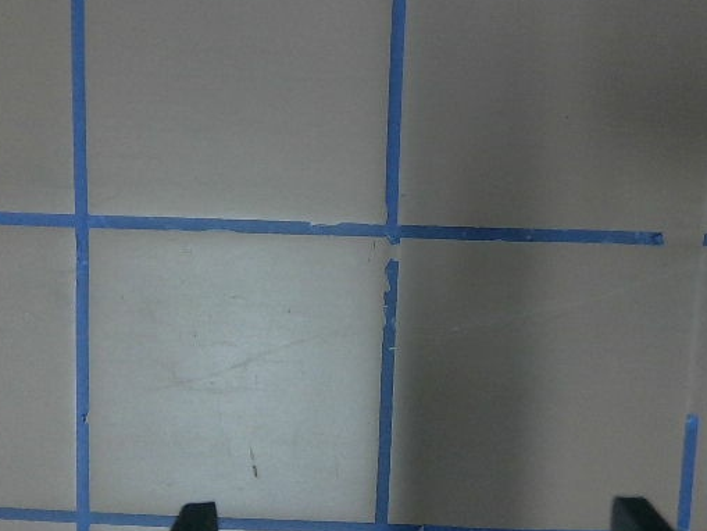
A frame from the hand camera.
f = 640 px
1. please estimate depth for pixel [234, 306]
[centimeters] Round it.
Its depth is about 50 cm.
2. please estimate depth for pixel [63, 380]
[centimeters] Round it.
Its depth is about 51 cm.
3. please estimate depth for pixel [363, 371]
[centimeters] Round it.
Its depth is about 50 cm.
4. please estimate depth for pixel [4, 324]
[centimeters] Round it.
Its depth is about 51 cm.
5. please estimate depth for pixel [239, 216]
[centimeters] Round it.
Its depth is about 50 cm.
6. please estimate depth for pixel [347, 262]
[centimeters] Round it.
Its depth is about 50 cm.
